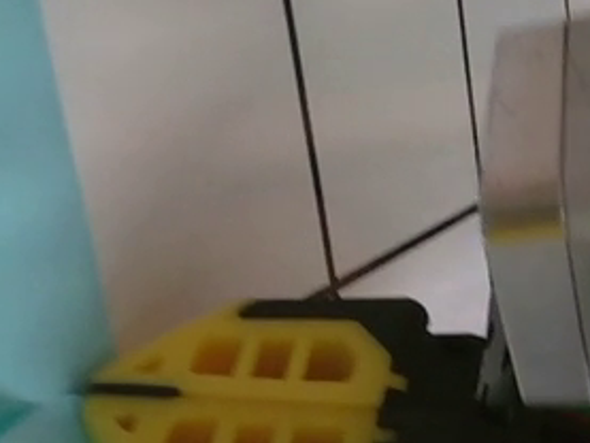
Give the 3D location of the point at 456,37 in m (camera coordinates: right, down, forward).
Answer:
(0.056, -0.064, 0.313)

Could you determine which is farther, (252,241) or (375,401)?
(252,241)

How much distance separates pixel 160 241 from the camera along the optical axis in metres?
0.20

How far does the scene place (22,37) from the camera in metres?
0.17

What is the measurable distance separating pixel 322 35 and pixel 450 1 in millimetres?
79

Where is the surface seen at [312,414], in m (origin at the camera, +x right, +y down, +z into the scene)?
(0.003, 0.035, 0.153)

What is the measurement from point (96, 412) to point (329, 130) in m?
0.12

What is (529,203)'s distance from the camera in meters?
0.10

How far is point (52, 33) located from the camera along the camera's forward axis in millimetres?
173

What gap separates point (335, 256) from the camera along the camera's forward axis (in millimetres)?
252

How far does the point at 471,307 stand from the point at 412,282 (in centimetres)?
4.4

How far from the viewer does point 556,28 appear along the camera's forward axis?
11.9cm

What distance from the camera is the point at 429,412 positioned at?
148mm

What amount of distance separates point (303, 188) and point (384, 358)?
0.09 meters

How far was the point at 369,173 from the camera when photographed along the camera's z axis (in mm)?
267

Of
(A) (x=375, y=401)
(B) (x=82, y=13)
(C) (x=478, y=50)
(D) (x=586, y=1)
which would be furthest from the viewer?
(D) (x=586, y=1)

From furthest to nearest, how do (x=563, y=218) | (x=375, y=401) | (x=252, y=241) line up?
(x=252, y=241) > (x=375, y=401) > (x=563, y=218)

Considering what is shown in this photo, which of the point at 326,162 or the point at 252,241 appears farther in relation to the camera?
the point at 326,162

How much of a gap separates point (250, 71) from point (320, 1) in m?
0.04

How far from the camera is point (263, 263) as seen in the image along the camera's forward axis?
0.23m

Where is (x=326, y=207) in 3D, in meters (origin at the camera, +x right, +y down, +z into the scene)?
(0.009, -0.004, 0.248)

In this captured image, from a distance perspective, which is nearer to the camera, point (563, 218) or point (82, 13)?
point (563, 218)
